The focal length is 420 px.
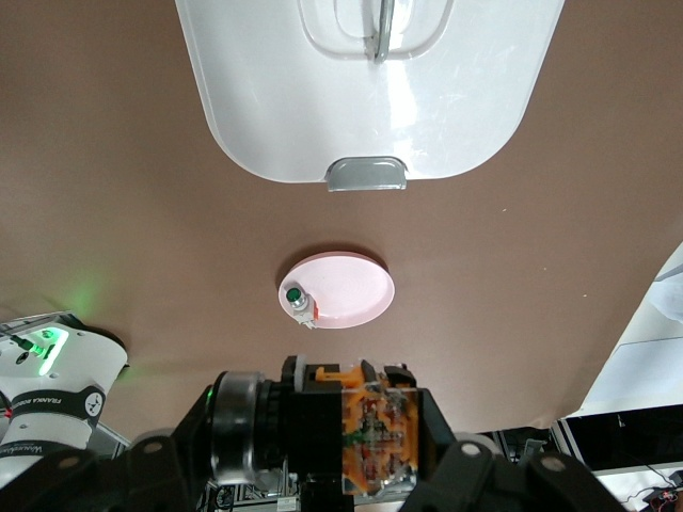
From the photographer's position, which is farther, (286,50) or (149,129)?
(149,129)

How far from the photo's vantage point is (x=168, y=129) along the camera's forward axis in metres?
0.453

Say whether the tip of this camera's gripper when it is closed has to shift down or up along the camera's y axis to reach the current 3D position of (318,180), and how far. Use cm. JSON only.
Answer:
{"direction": "up", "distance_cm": 12.6}

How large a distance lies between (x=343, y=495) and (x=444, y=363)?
0.782 meters

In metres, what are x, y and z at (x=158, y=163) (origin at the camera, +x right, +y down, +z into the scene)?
(-0.219, -0.114, 0.484)

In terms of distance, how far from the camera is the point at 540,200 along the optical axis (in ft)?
1.832

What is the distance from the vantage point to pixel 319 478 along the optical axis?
123mm

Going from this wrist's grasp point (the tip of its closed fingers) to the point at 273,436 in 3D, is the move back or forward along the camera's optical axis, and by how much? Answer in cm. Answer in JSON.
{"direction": "back", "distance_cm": 4.0}

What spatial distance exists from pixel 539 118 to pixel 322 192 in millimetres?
269

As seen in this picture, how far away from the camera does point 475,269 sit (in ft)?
2.152

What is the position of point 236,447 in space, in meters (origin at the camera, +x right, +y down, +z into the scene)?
(-0.032, 0.055, 0.121)

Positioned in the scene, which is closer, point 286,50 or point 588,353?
point 286,50

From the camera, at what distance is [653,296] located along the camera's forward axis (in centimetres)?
73.3

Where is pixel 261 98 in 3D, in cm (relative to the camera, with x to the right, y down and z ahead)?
(-5.6, -11.0, 28.0)

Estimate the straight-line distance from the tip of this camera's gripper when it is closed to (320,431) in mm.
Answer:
44

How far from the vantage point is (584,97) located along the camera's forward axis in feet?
1.494

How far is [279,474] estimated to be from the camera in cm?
12.9

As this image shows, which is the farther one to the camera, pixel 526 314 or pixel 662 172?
pixel 526 314

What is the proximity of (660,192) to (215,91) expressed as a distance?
1.945 feet

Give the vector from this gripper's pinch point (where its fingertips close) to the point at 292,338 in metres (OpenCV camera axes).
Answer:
(-0.085, 0.082, 0.599)

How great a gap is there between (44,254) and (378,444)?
62.7cm

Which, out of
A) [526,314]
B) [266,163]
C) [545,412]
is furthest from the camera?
[545,412]

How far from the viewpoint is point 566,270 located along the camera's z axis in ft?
2.196

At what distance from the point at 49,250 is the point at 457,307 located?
2.087 feet

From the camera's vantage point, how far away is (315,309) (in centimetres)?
68.1

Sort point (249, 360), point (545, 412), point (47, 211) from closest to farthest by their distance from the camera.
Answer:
point (47, 211)
point (249, 360)
point (545, 412)

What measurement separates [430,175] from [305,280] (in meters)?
0.339
